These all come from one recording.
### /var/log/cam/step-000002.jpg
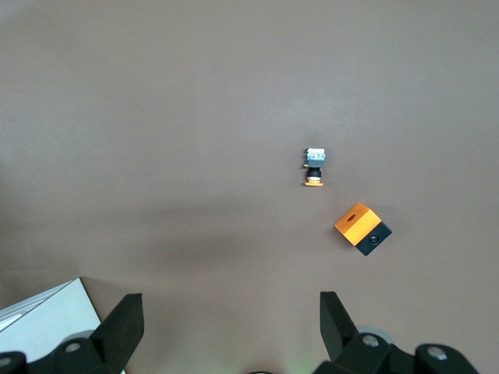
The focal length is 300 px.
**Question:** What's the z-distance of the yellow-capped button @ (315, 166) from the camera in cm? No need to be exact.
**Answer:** 61 cm

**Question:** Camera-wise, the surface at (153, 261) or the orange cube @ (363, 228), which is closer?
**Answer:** the orange cube @ (363, 228)

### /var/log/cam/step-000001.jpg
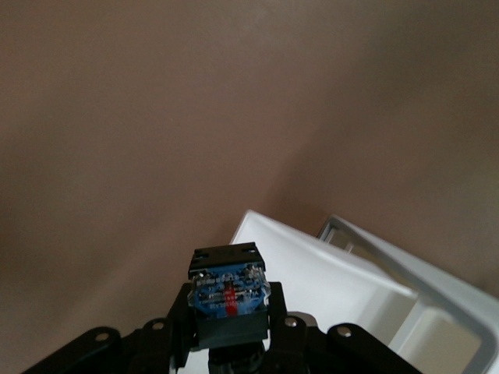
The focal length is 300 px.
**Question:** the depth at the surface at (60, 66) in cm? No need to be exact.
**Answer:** 38 cm

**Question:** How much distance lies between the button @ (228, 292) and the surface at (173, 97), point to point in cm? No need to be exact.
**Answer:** 33 cm

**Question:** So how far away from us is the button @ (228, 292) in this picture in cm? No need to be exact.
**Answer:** 13 cm

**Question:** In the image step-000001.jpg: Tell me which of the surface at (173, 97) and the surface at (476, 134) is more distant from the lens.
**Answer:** the surface at (476, 134)

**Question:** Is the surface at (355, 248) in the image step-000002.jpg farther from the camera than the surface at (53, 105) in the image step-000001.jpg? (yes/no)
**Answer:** yes

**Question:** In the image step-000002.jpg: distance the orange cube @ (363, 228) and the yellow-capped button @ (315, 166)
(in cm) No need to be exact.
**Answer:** 15 cm

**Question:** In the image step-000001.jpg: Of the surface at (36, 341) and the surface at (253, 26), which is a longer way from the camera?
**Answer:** the surface at (36, 341)

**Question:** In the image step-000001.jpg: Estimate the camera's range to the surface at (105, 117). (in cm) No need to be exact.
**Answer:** 40 cm

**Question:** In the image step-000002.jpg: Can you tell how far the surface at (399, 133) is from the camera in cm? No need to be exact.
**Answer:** 62 cm

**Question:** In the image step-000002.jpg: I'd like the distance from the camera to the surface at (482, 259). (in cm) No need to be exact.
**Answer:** 66 cm

